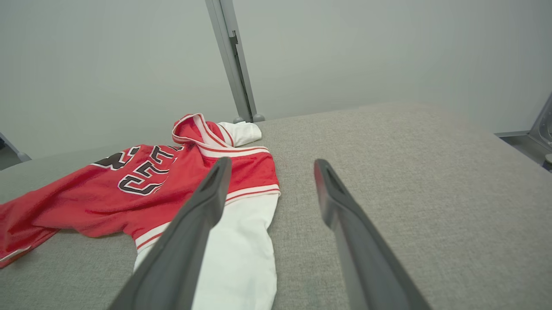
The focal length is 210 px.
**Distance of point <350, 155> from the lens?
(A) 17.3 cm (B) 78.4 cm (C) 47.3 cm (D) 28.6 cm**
(D)

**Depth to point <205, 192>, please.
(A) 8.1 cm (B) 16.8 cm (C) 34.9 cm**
(A)

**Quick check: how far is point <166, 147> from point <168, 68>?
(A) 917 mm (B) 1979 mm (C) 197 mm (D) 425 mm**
(D)

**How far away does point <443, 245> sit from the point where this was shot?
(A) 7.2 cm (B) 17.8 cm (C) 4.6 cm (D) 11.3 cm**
(B)

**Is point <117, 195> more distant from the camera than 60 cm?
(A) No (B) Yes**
(A)

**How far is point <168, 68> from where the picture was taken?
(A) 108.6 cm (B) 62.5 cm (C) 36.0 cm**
(B)

